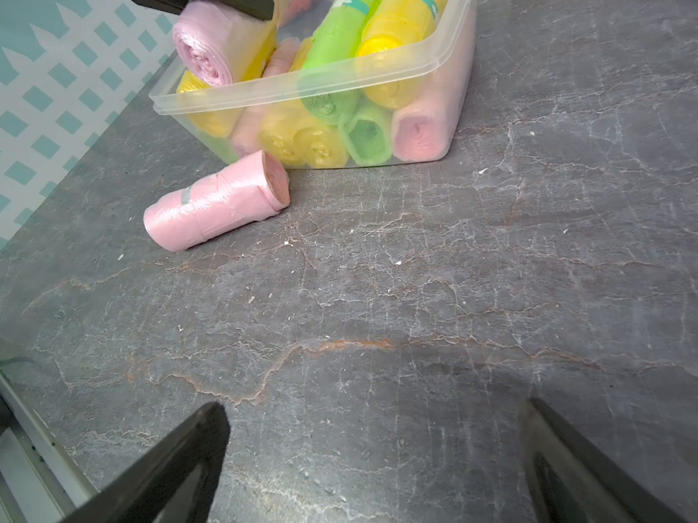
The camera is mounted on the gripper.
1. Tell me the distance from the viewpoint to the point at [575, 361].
Roughly 6.1 in.
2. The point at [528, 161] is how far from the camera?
Roughly 8.5 in.
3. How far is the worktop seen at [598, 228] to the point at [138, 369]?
Roughly 14.8 in.
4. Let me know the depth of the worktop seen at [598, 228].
Roughly 7.0 in.
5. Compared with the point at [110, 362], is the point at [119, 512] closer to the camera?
Yes.
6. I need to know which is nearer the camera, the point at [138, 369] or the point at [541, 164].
The point at [541, 164].
